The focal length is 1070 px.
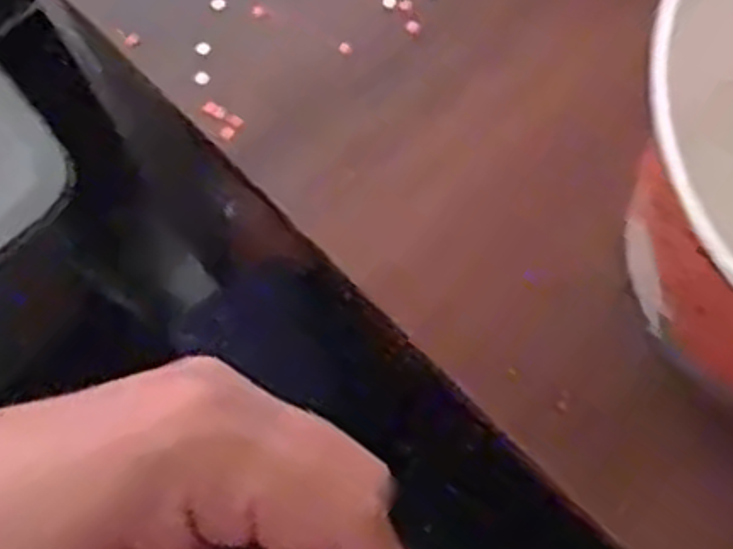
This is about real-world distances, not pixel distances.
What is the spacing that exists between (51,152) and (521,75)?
1.738 feet

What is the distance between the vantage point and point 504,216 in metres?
0.400

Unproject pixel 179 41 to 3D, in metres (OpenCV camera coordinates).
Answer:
(-0.074, -0.095, 0.427)

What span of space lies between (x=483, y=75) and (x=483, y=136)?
2.6cm

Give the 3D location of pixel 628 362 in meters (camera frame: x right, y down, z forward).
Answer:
(0.095, 0.030, 0.385)

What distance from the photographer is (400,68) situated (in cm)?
42.0

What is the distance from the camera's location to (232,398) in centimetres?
22.8

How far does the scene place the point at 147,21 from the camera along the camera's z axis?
0.429 m

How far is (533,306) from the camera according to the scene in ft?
1.273

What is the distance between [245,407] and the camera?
228mm

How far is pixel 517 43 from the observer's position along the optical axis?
421 millimetres

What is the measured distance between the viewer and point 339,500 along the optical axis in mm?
228

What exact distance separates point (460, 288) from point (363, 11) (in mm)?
125

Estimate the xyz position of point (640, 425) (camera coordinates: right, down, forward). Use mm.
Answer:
(99, 52, 385)

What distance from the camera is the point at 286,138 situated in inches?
16.40
